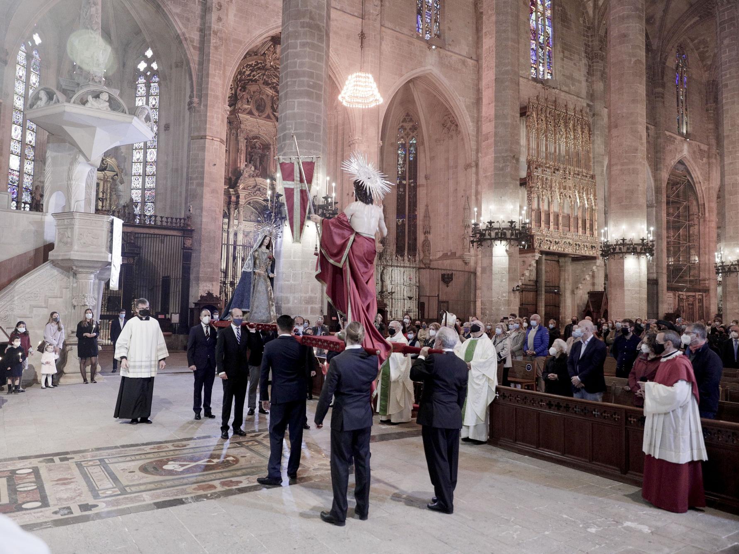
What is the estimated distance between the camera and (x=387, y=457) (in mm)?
6391

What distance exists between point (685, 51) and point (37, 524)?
37.0 meters

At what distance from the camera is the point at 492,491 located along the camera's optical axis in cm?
522

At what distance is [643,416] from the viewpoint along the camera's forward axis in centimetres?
562

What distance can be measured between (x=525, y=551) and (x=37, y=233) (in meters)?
11.9

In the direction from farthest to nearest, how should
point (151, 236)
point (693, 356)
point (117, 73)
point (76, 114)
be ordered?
point (117, 73)
point (151, 236)
point (76, 114)
point (693, 356)

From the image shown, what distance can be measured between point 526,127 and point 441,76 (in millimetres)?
4139

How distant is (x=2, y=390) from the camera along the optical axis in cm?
1002

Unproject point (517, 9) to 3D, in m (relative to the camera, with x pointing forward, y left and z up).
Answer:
(18.82, -5.10, 9.18)

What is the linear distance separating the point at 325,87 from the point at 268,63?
34.5ft

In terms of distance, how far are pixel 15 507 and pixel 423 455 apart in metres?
4.16

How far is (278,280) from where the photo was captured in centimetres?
1290

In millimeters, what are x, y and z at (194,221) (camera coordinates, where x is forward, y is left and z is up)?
(18431, 5877, 1860)

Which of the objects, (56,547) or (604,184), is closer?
(56,547)

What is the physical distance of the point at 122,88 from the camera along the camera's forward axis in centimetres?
2219

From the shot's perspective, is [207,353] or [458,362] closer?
[458,362]

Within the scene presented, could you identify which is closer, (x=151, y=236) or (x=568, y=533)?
(x=568, y=533)

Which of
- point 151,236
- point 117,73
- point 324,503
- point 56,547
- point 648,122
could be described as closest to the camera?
point 56,547

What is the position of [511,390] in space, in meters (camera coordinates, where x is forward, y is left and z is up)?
(7.08, -1.83, -1.47)

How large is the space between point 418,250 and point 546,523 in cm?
2166

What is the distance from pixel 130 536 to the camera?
12.9ft

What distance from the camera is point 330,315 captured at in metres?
18.2

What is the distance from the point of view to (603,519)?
15.1ft
